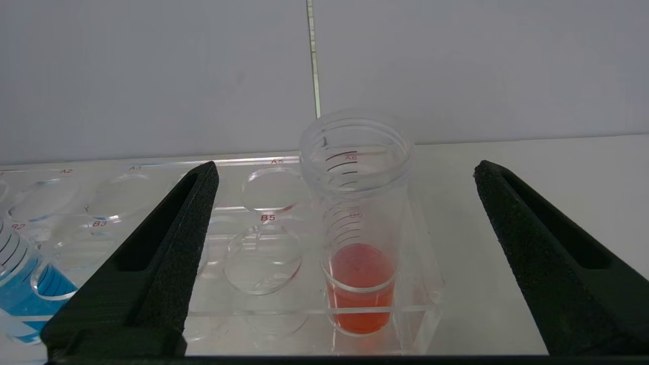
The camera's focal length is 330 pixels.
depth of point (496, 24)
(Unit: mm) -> approximately 226 millimeters
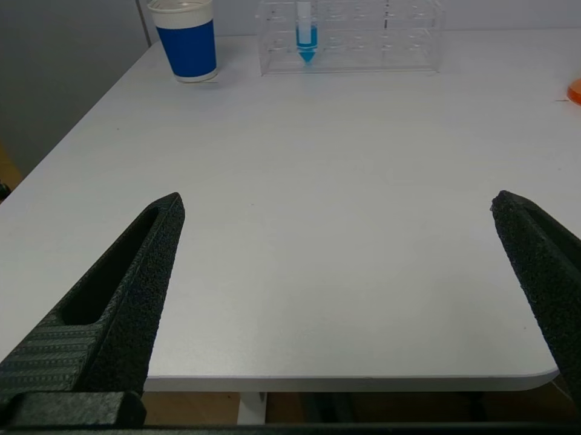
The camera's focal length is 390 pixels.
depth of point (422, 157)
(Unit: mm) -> approximately 370 millimeters
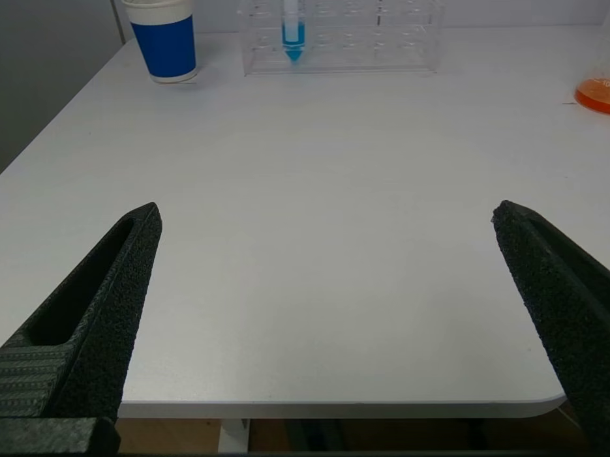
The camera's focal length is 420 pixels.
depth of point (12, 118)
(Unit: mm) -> approximately 851 millimeters
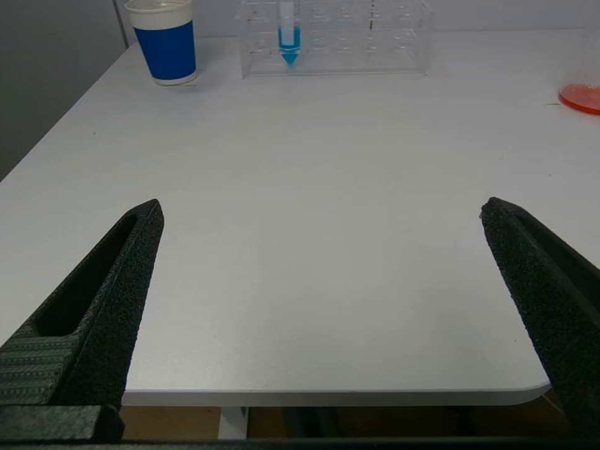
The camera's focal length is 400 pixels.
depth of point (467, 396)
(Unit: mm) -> approximately 218 millimeters
